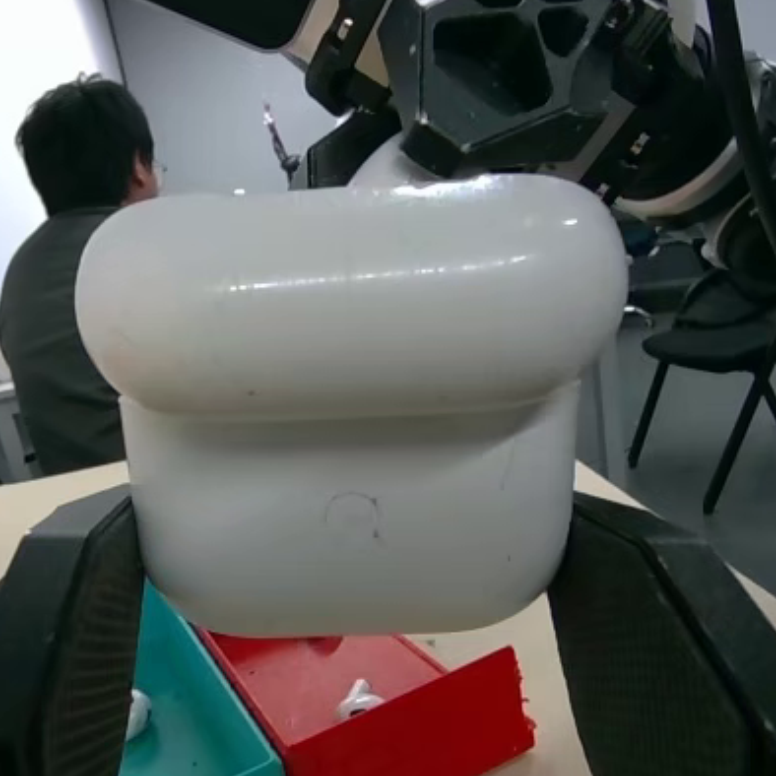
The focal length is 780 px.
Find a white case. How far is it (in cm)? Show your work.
Location: (355, 430)
Opposite edges: (125, 424), (577, 398)
Size in the image = sqrt((577 - 125)**2 + (424 - 398)**2) = 453 px
Real size ~ 5.1 cm
Depth = focal length * real size / size in the image = 780 * 5.1 / 453 = 8.8 cm
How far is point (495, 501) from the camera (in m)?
0.08
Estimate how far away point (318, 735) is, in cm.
22.5
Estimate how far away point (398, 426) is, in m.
0.08
